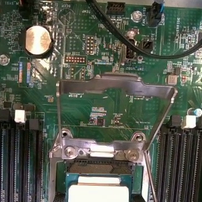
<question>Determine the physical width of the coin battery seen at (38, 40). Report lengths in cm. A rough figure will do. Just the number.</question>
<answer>2</answer>
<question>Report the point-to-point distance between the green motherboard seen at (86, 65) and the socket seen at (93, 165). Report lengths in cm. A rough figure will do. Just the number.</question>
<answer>7</answer>
